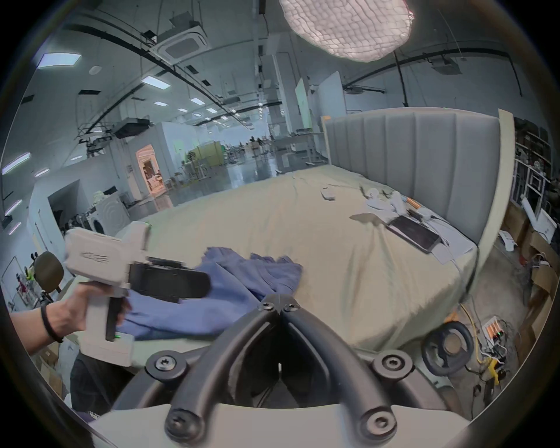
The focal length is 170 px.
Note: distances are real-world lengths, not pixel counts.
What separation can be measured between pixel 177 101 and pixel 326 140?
782.1cm

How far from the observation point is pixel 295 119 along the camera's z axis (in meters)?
5.200

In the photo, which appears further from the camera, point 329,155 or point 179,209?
point 329,155

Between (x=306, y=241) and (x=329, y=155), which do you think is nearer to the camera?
(x=306, y=241)

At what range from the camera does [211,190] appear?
11.975 ft

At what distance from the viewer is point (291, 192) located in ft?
2.661

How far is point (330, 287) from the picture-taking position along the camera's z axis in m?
0.311

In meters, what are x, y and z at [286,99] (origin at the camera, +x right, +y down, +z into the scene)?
(0.228, -4.451, 4.852)

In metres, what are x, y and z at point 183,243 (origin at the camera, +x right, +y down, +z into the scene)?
(-0.385, 0.076, 0.589)

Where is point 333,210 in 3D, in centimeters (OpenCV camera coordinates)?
(19.3, -4.8, 57.6)

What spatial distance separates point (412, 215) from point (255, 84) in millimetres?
8582

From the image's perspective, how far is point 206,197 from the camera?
1.139 m

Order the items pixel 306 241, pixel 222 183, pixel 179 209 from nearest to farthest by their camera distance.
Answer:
pixel 306 241 < pixel 179 209 < pixel 222 183

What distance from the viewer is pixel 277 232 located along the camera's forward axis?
0.527 m

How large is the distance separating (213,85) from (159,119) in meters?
2.917

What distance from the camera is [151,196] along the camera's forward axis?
5433 millimetres

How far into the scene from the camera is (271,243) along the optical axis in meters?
0.485

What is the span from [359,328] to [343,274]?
5.12 inches

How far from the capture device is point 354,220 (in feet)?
1.616

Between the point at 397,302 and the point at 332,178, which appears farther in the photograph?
the point at 332,178

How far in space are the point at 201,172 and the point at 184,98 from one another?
393.3cm

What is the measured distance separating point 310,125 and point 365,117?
3.450 m

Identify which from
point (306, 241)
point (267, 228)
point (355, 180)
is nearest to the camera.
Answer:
point (306, 241)
